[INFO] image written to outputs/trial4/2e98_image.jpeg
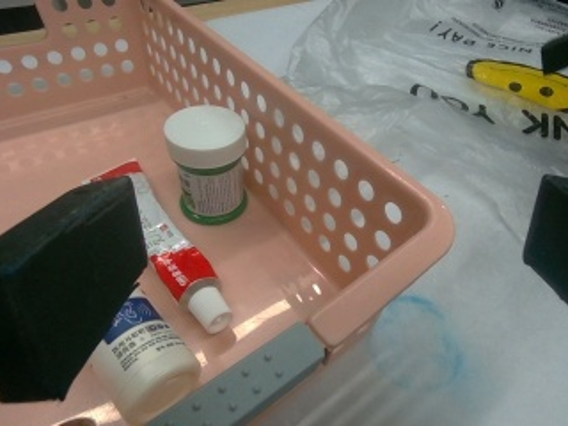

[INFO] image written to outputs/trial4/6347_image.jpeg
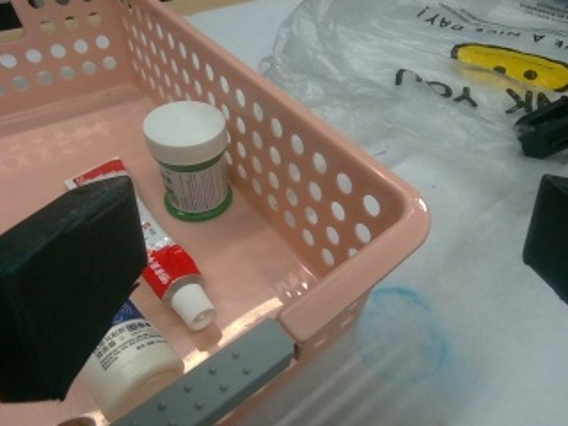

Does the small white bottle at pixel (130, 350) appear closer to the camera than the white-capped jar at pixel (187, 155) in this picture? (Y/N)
Y.
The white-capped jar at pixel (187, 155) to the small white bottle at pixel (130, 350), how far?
Approximately 9.0 centimeters.
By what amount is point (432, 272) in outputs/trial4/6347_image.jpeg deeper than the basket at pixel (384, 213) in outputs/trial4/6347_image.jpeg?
Approximately 6.5 centimeters.
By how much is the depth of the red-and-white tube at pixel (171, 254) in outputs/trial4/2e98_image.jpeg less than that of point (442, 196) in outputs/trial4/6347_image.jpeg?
5.4 centimeters.
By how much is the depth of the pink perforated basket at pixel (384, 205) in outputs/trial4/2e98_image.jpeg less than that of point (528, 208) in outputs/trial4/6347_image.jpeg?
9.0 centimeters.
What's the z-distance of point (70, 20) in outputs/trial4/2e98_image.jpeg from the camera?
Approximately 26.8 centimeters.
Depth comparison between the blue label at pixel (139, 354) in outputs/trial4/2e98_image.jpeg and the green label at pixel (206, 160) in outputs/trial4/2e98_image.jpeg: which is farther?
The green label.
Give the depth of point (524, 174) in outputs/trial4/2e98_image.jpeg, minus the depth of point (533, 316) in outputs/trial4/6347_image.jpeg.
8.1 centimeters.
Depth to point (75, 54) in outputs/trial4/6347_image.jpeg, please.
Approximately 28.5 centimeters.
